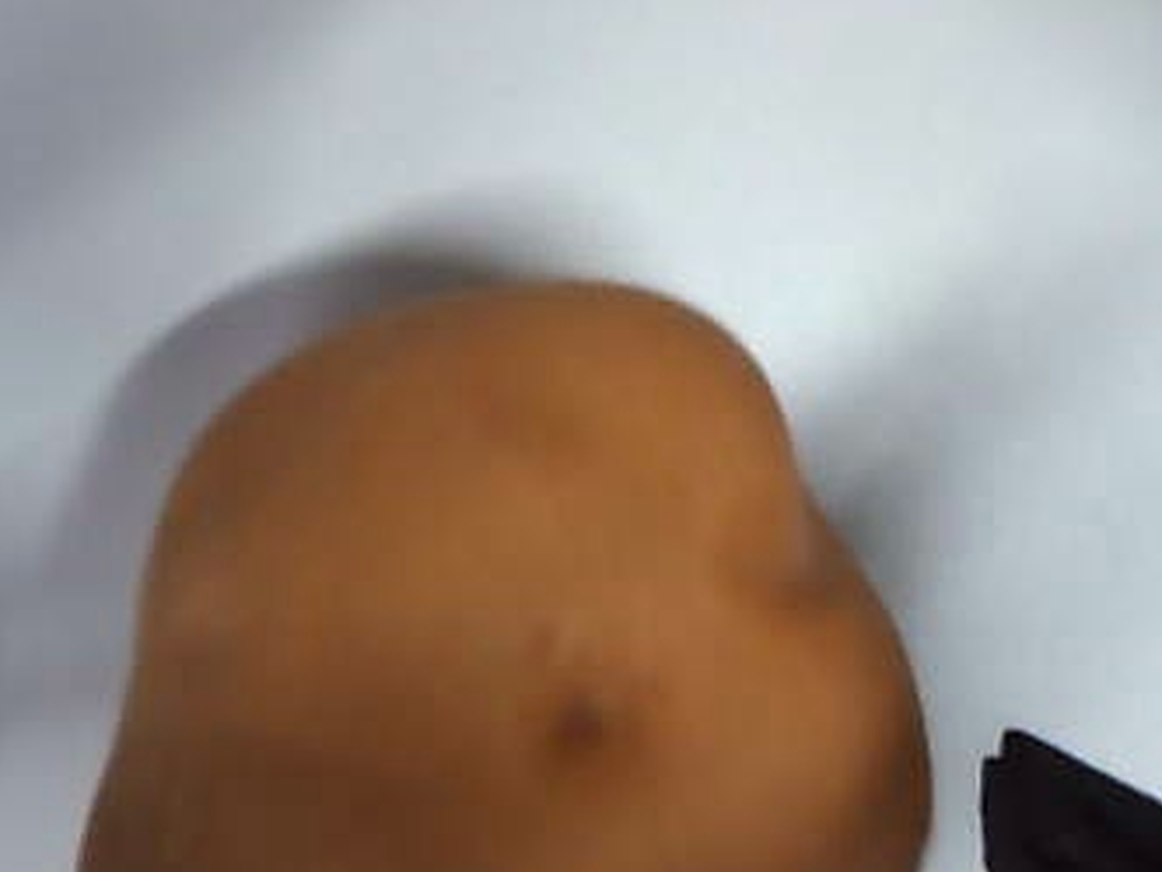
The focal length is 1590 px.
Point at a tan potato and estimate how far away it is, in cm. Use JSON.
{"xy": [509, 835], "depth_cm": 10.4}
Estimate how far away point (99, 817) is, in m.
0.119
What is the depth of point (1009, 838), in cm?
11.1
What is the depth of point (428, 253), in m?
0.165
